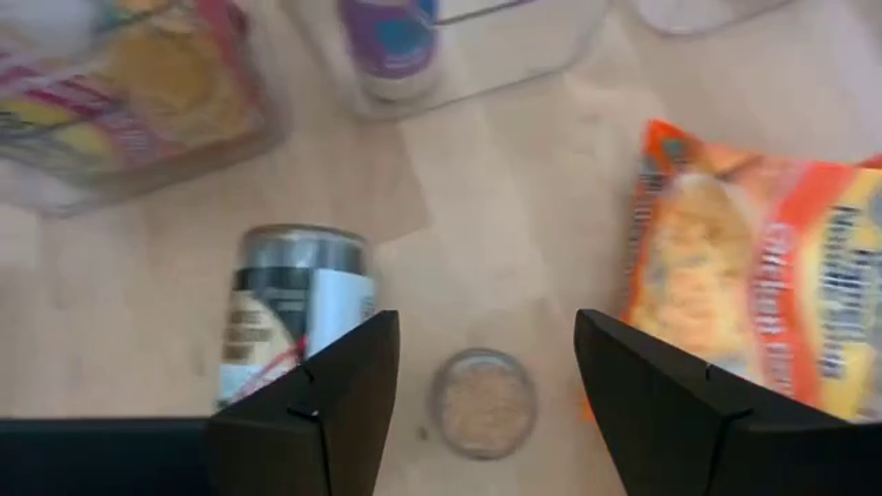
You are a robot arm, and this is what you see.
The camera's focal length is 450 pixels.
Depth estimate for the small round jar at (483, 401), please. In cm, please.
around 20.2 centimeters
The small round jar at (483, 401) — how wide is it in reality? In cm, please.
around 4.9 centimeters
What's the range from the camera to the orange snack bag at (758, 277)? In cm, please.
around 17.3 centimeters
